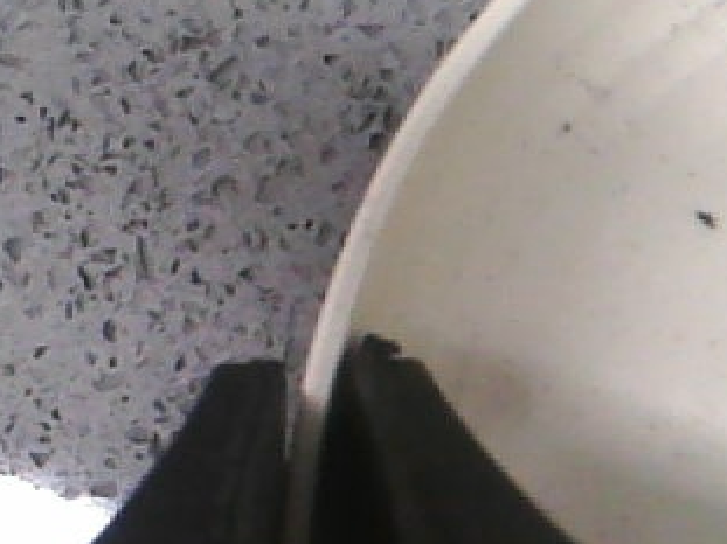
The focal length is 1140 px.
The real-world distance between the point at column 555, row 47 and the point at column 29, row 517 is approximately 8.8 centimetres.
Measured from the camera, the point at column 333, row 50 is 15.5 centimetres away.
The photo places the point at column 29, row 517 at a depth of 14.9 centimetres.
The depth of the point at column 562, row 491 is 14.5 centimetres.
